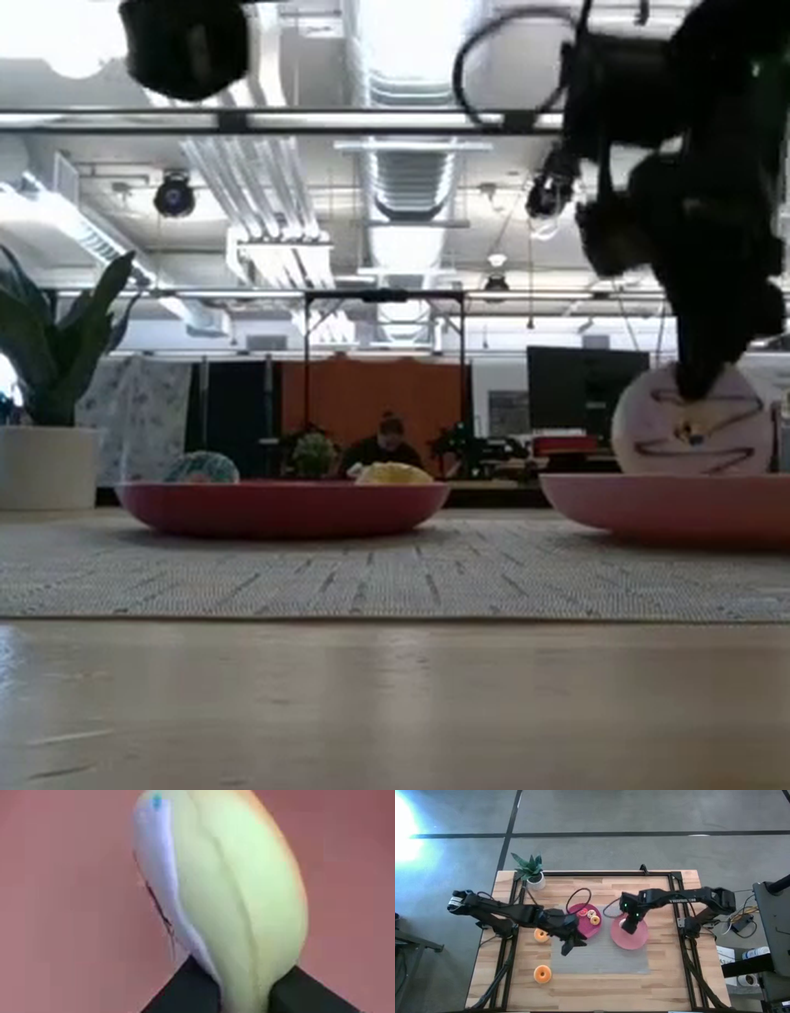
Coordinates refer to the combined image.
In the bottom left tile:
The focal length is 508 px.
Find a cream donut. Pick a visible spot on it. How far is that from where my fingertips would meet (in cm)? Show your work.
Where the fingertips would meet: at (245, 977), depth ≈ 10.9 cm
Cream donut: at (222, 901), depth ≈ 8.7 cm
Ahead = object depth − fingertip depth = 8.7 − 10.9 = -2.2 cm
Right of the fingertips ≈ -0.6 cm
Down from the fingertips ≈ -1.7 cm
Total distance = √(ahead² + right² + down²) = √((-2.2)² + (-0.6)² + (-1.7)²) = 2.8 cm
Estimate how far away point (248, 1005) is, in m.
0.086
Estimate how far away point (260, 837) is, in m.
0.091
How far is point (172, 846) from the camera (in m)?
0.091
